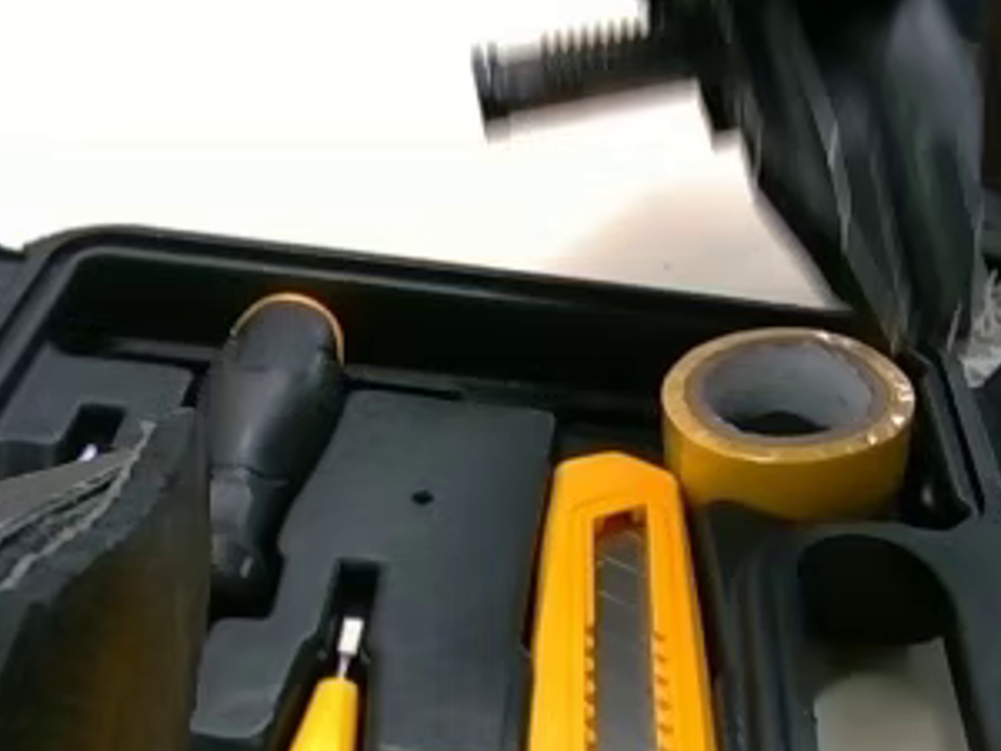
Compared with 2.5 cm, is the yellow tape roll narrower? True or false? False.
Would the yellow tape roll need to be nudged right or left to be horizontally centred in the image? left
